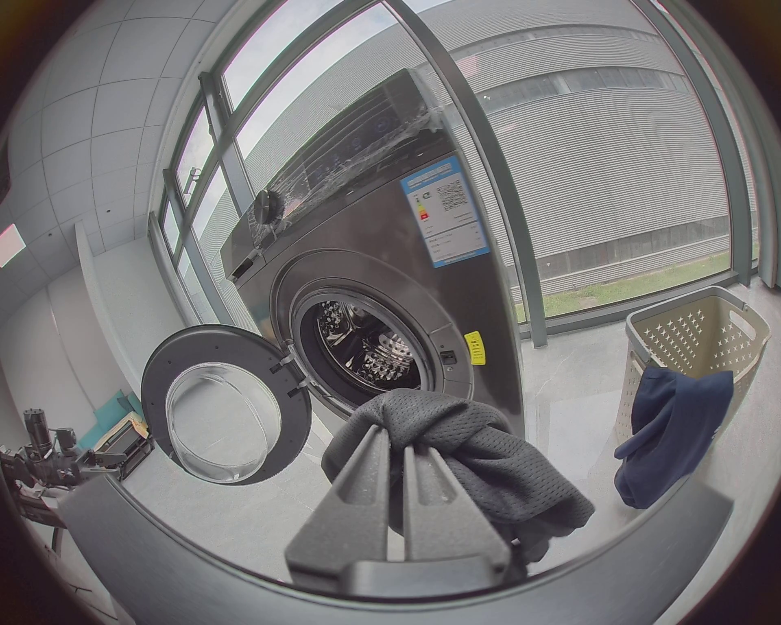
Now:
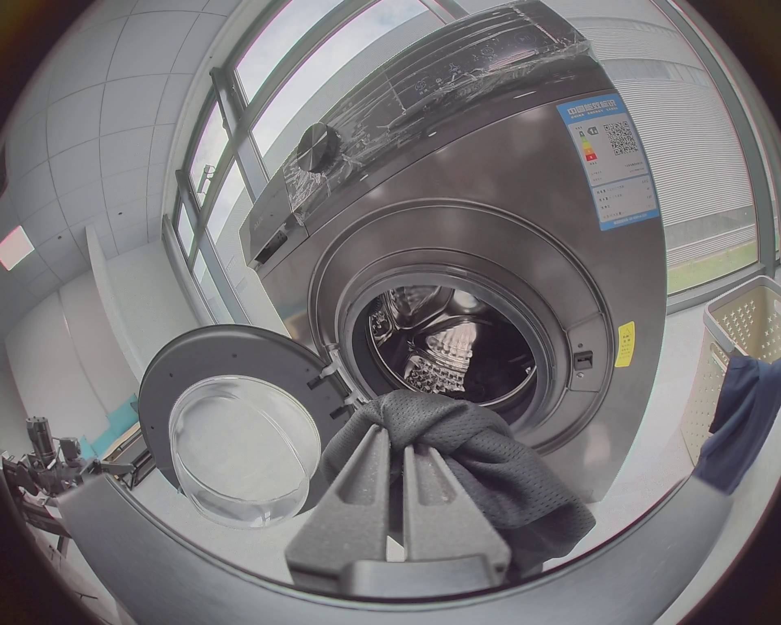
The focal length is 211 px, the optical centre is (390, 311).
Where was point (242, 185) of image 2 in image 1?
[225, 187]
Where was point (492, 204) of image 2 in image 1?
[365, 252]
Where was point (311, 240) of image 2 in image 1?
[268, 266]
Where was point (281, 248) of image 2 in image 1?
[249, 270]
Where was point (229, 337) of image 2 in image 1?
[212, 333]
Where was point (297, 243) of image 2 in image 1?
[259, 267]
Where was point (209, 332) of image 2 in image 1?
[196, 330]
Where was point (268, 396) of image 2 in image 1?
[241, 378]
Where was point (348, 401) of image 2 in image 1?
[302, 383]
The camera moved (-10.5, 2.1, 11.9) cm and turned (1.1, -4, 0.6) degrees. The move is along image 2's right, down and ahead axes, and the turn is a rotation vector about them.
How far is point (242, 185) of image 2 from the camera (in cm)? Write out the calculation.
Match in image 1: (225, 187)
Lens distortion: too large to triangulate
Depth by eye ≈ 132.0 cm
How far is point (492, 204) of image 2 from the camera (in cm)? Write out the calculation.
Match in image 1: (365, 252)
Lens distortion: too large to triangulate
Depth by eye ≈ 16.4 cm
